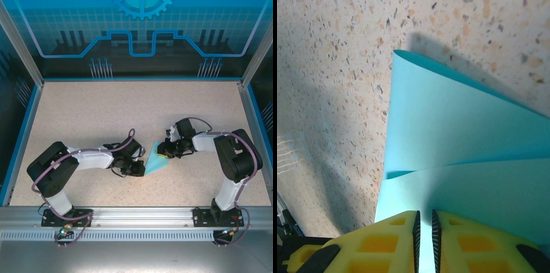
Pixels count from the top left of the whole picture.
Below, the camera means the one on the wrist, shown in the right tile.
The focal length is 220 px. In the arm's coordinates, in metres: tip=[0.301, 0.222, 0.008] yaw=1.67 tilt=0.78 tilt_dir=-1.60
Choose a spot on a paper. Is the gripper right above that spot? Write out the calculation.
Paper: at (480, 187)
Where the gripper would land: (429, 219)
Gap right in the image ≈ 0.022 m
Gap up in the image ≈ 0.026 m
Image right, in the arm's axes = (cos(yaw), sin(yaw)) = (cos(1.67), sin(1.67)) = (-0.099, 0.995)
Image up, in the arm's axes = (-sin(yaw), cos(yaw)) = (-0.995, -0.099)
Move = gap right × image right + gap up × image up = 0.022 × (-0.099, 0.995) + 0.026 × (-0.995, -0.099) = (-0.028, 0.019) m
Goal = tip + move = (0.301, 0.222) + (-0.028, 0.019) = (0.273, 0.241) m
Distance to move = √((-0.028)² + 0.019²) = 0.034 m
Lined up (within 0.02 m)? 0.034 ≥ 0.02, so no
